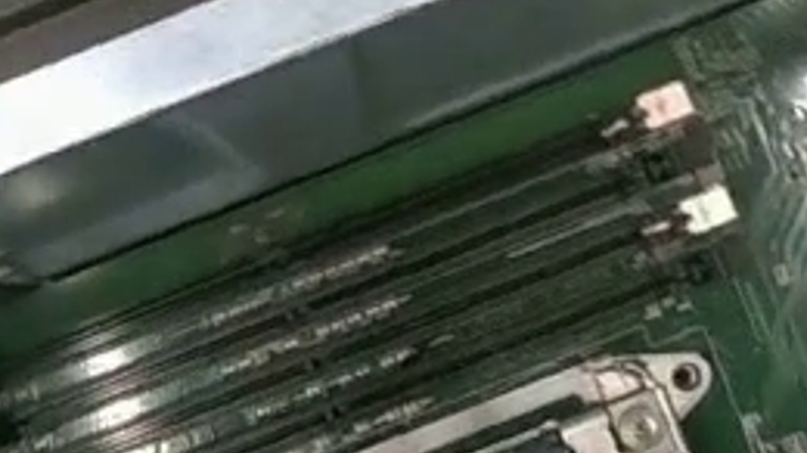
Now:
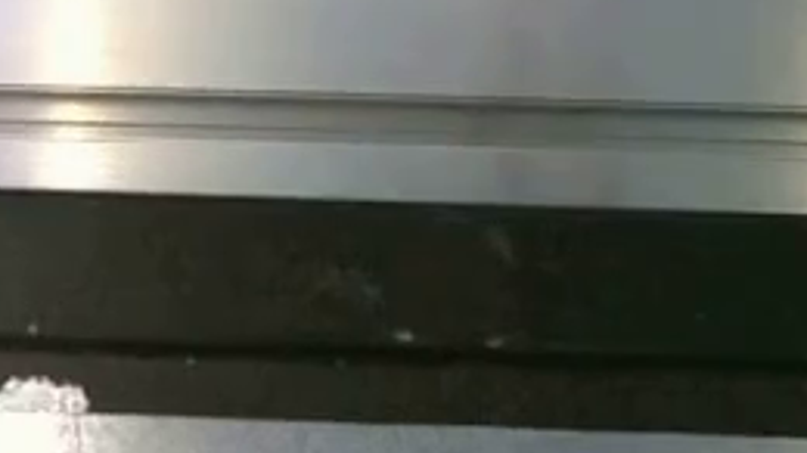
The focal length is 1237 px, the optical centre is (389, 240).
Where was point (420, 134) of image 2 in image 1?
hidden
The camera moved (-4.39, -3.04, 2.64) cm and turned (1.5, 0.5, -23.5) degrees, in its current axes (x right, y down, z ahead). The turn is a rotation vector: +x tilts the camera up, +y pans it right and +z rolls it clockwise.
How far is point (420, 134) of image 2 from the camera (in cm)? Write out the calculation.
Same point in image 1: hidden, so can't triangulate
Depth by eye ~ 24.7 cm
